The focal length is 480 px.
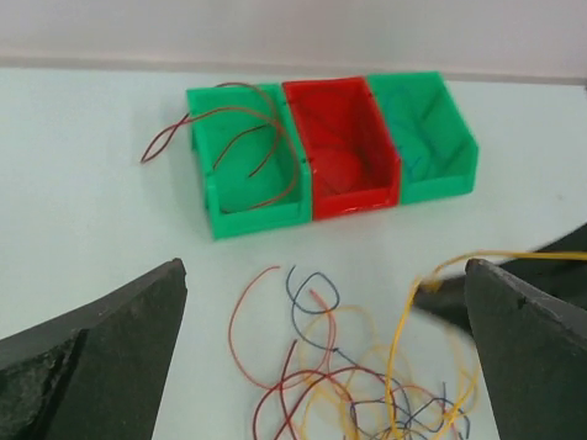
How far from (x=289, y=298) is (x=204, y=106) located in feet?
0.844

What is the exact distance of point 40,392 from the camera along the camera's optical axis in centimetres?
7.8

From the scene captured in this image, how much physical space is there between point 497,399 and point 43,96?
0.678 metres

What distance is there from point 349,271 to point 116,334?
0.511m

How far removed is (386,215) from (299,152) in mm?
159

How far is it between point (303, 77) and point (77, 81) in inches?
12.80

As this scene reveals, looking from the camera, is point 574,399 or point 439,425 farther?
point 439,425

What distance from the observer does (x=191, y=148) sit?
0.646 meters

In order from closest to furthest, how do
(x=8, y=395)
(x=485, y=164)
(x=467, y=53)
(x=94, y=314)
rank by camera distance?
(x=8, y=395) → (x=94, y=314) → (x=485, y=164) → (x=467, y=53)

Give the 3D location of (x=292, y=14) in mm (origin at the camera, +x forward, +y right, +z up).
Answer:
(678, 0, 293)

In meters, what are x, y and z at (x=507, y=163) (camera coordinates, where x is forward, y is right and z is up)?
(0.737, 0.340, 0.090)

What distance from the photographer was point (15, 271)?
1.753ft

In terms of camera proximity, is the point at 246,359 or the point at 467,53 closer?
the point at 246,359

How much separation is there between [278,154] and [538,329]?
22.34 inches

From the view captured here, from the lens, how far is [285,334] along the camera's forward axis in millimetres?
552

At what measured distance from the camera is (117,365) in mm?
104

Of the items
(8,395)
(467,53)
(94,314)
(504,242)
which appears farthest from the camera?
(467,53)

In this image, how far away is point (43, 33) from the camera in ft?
2.154

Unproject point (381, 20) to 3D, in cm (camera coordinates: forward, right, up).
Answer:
(70.7, 13.3, 30.0)

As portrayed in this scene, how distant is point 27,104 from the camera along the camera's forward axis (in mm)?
635

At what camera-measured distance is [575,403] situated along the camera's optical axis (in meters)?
0.080

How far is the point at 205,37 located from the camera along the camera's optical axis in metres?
0.695

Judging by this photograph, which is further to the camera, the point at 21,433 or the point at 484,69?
the point at 484,69
